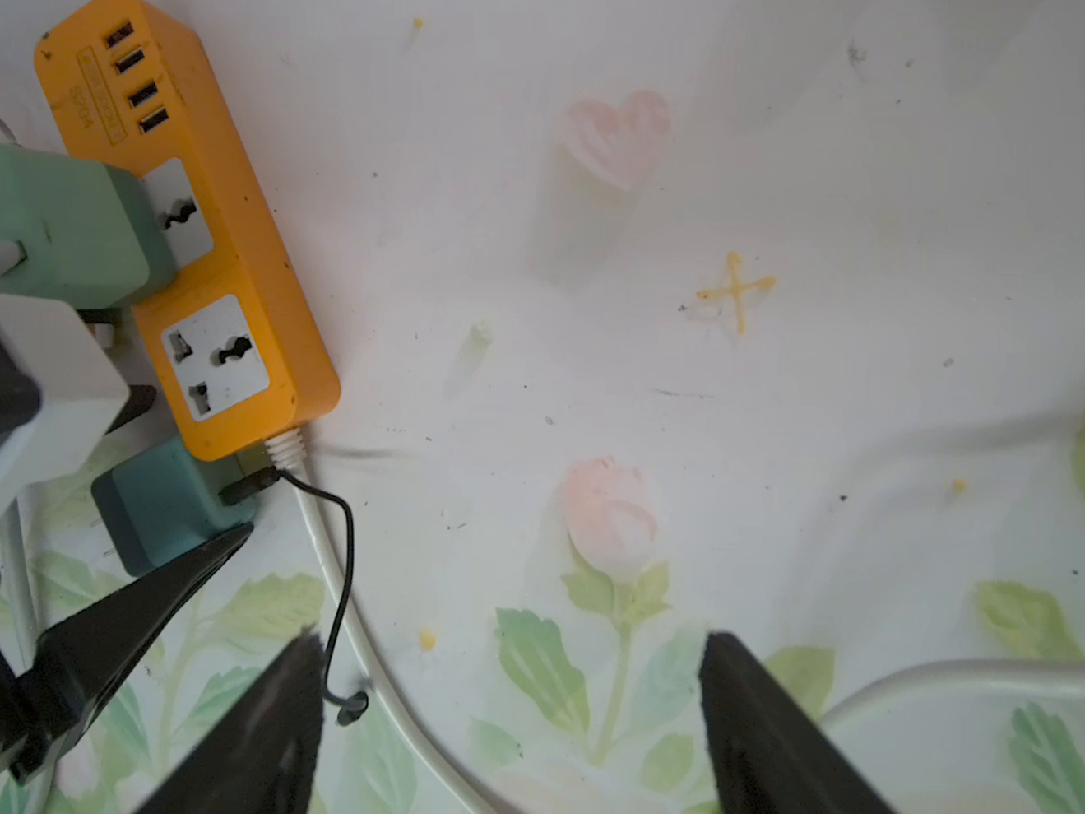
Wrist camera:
Question: Imagine arms parked at each side of the frame. Which arm, right or left, would need to stretch less to reach the orange power strip?
a. left
b. right
Answer: a

Question: With x increasing toward the image's left edge, which of the orange power strip or the light green adapter located at x=63, y=219 has the smaller x?
a. the orange power strip
b. the light green adapter
Answer: a

Question: If the image were rotated by four quarter turns, would the teal adapter located at x=154, y=503 sit on the right or left?
a. right
b. left
Answer: b

Question: If this photo were flipped top-to-bottom, on which side would the light green adapter located at x=63, y=219 appear, left or right?
a. right
b. left
Answer: b

